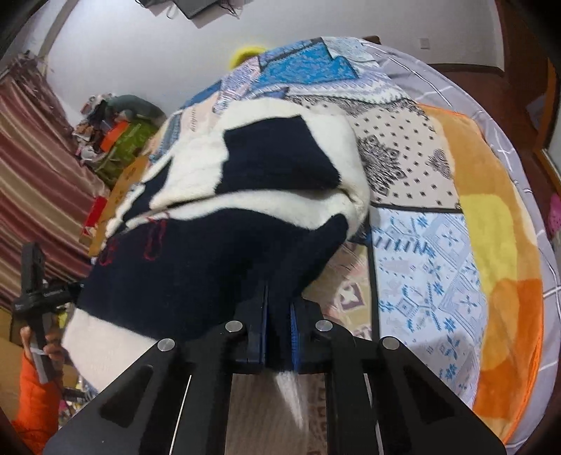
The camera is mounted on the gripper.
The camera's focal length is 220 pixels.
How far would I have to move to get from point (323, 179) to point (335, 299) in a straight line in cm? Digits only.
9.2
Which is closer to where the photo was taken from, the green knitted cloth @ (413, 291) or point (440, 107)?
Not visible
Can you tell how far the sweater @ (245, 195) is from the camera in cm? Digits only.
17.3
